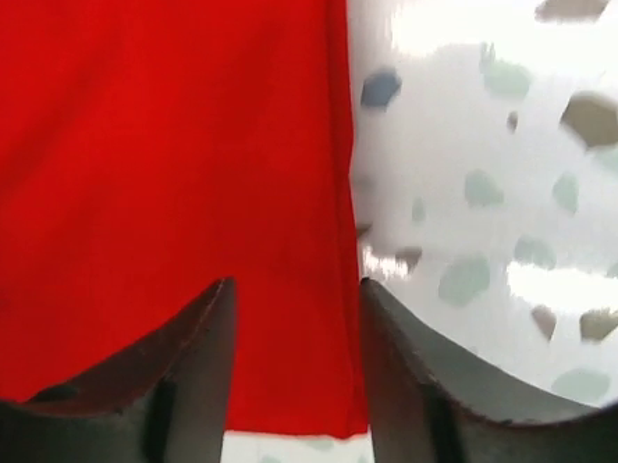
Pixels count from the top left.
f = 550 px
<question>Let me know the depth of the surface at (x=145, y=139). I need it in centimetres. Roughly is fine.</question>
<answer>21cm.</answer>
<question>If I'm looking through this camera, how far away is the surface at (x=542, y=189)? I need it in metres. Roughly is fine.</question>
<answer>0.19m.</answer>
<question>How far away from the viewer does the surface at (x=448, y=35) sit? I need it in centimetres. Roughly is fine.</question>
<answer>18cm.</answer>
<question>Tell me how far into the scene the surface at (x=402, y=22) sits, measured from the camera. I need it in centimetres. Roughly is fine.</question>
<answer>18cm.</answer>
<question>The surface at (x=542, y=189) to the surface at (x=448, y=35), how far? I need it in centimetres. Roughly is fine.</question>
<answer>6cm.</answer>
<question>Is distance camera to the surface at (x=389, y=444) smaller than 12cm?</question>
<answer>Yes.</answer>
